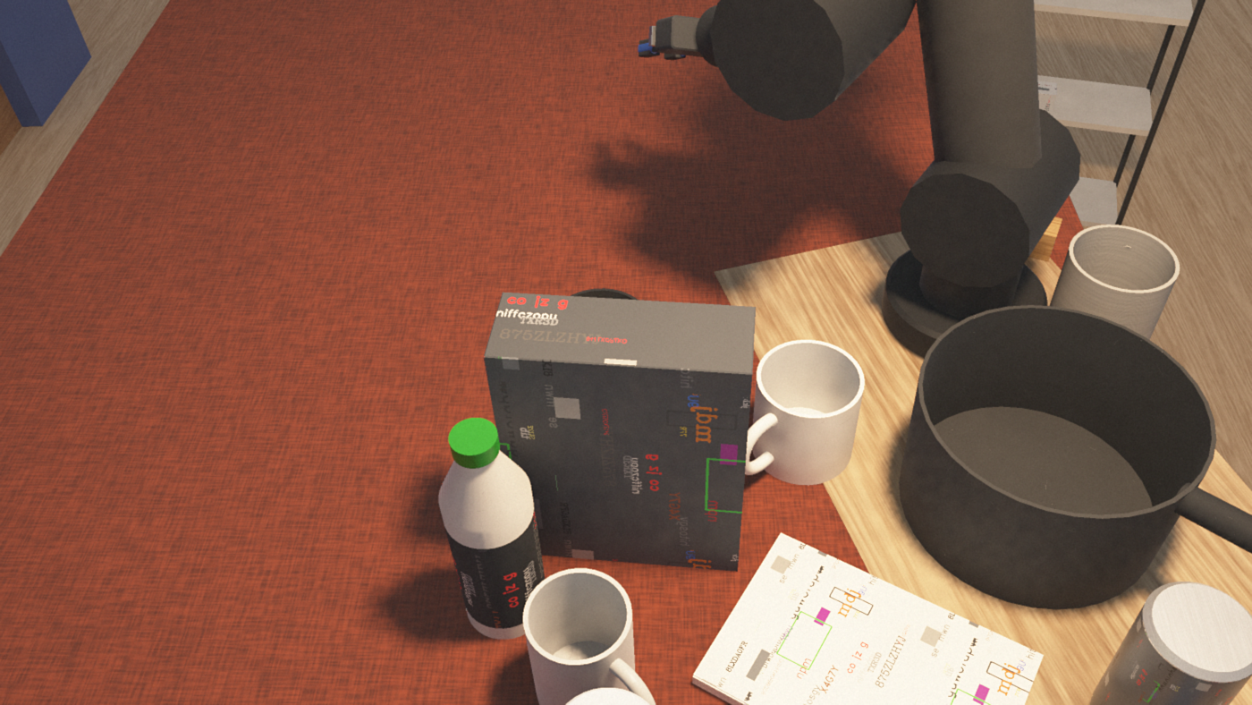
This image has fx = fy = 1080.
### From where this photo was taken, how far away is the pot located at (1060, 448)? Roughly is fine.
88 centimeters

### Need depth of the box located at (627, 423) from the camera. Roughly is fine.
70 centimeters

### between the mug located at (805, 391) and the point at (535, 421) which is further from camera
the mug located at (805, 391)

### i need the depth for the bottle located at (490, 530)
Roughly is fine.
68 centimeters

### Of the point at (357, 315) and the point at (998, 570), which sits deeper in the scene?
the point at (357, 315)

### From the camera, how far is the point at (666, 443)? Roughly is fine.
71 centimeters

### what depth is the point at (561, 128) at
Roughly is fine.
123 centimeters

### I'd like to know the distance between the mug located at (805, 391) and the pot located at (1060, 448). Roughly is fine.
21 centimeters

